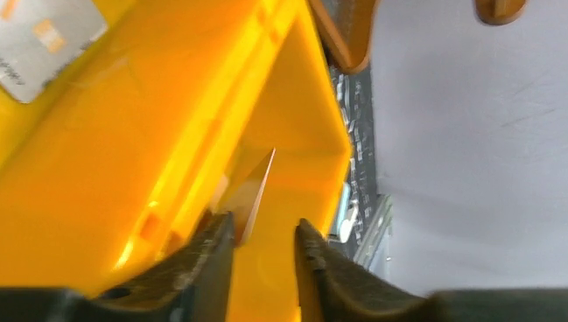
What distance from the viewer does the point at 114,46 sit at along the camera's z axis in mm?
162

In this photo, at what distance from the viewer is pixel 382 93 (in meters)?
0.63

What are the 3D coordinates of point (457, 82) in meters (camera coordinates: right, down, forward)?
(0.257, -0.116, 0.579)

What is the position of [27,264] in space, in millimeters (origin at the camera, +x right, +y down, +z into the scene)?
(-78, 32, 109)

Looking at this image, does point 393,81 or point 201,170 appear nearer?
point 201,170

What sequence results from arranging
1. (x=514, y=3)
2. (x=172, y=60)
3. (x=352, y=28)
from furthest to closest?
1. (x=352, y=28)
2. (x=514, y=3)
3. (x=172, y=60)

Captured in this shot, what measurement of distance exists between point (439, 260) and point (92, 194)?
0.73m

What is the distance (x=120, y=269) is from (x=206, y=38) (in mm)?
90

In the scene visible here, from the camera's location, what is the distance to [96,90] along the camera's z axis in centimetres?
14.7

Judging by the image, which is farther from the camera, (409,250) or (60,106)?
(409,250)

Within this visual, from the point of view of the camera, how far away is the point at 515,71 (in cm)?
54.1

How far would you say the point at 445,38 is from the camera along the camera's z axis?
1.841 ft

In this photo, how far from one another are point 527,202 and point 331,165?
510 millimetres

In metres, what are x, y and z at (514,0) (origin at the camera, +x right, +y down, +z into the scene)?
(0.211, -0.147, 0.363)

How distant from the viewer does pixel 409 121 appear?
0.64 meters

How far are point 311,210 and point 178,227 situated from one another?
0.439 ft

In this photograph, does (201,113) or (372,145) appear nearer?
(201,113)

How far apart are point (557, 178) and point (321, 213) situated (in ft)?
1.69

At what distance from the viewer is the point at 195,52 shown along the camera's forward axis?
0.14 m

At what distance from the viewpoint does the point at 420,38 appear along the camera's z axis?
1.884 feet

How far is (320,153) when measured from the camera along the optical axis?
251 mm

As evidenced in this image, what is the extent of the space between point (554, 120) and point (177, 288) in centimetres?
62.2

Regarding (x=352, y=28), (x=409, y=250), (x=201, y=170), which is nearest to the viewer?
(x=201, y=170)
